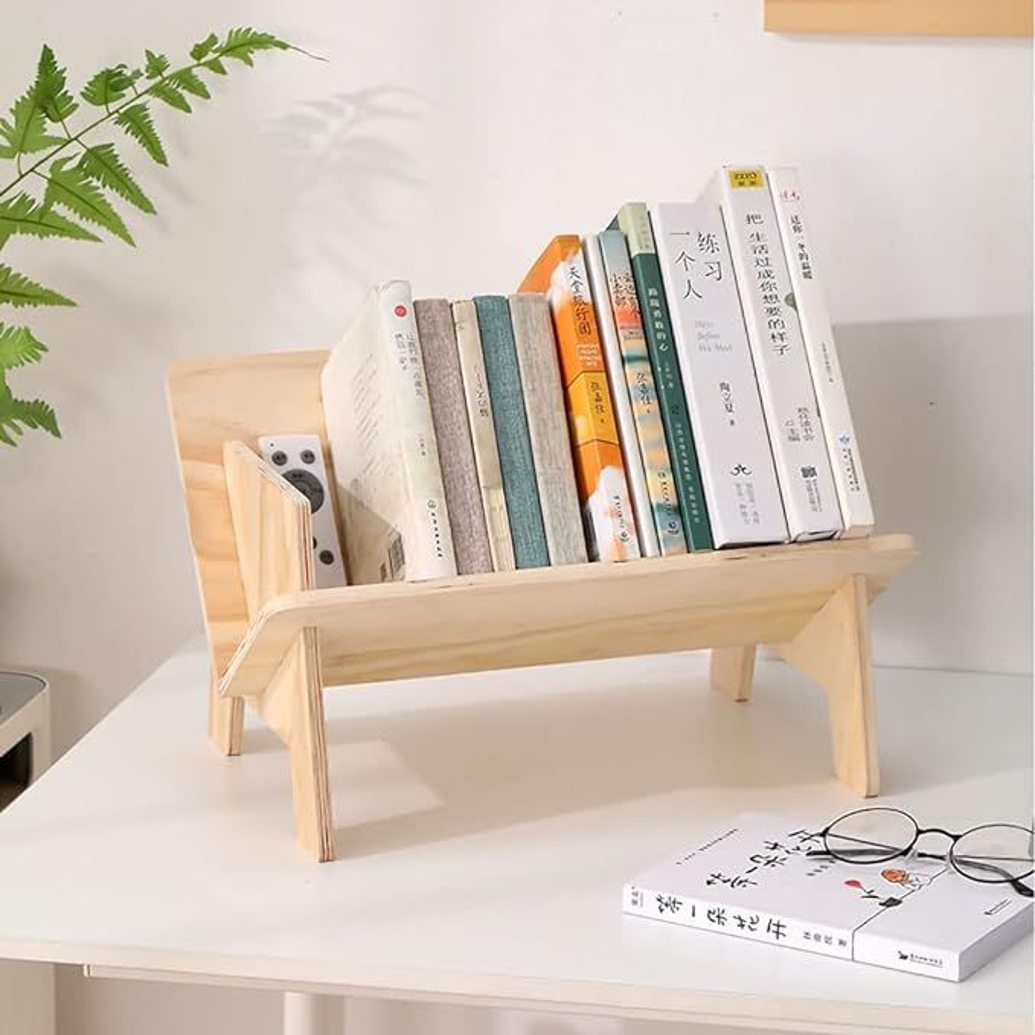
Compare the real-world size of the orange book at pixel (586,401) and the beige book at pixel (483,433). Which is larger?
Looking at the orange book at pixel (586,401) and the beige book at pixel (483,433), the one that is larger in reality is the orange book.

I'm curious how wide the wooden book stand is.
The wooden book stand has a width of 0.39 meters.

Estimate depth: the orange book at pixel (586,401).
As far as I can tell, the orange book at pixel (586,401) is 1.49 meters from the camera.

